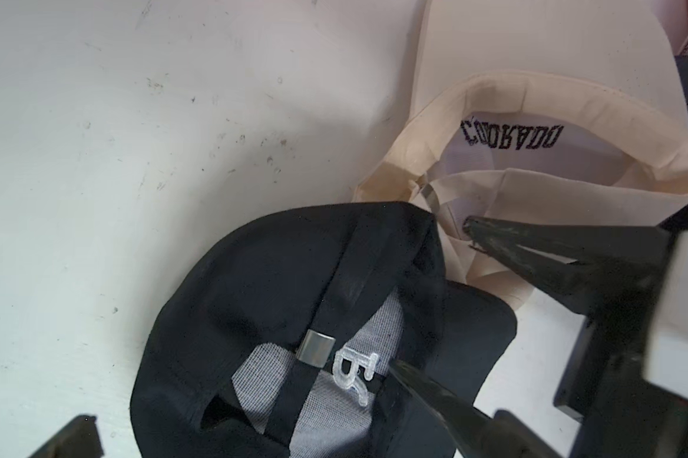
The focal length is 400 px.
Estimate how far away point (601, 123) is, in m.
0.27
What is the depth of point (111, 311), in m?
0.23
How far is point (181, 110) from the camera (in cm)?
24.2
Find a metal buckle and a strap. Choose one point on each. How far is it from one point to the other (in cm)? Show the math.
Metal buckle: pixel (314, 350), depth ≈ 21.2 cm
Strap: pixel (347, 282), depth ≈ 19.9 cm
Offset in the image plane ≈ 3.9 cm
Depth offset = 21.2 - 19.9 = 1.3 cm
Straight-line distance = sqrt(offset in the image plane^2 + depth offset^2) = sqrt(3.9^2 + 1.3^2) = 4.1 cm
